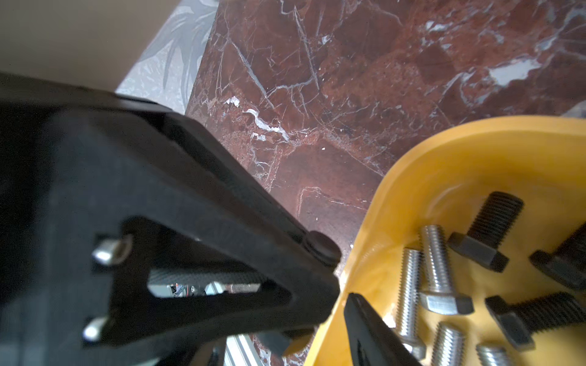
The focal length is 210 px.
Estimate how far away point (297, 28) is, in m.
0.277
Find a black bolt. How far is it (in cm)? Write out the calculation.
Pixel: (477, 245)
Endpoints: (473, 260), (508, 193)
Apparent size = √((508 - 473)² + (260 - 193)²) = 76 px
Actual size ≈ 4.1 cm
Depth = focal length × actual size / apparent size = 210 × 4.1 / 76 = 11.3 cm
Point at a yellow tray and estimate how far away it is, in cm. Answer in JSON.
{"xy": [522, 156], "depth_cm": 9.9}
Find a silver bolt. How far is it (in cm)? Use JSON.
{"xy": [442, 300], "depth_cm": 12.2}
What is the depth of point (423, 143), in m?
0.103
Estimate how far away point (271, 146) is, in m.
0.282
